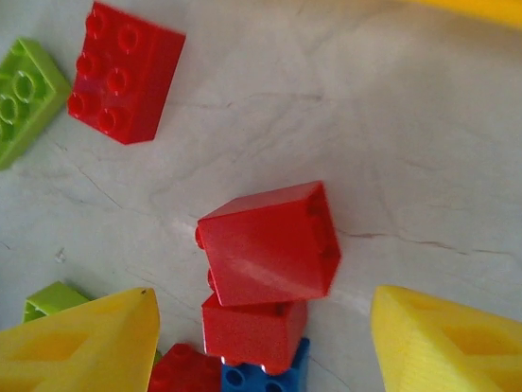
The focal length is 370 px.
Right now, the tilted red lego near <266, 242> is 1in from the gripper tips.
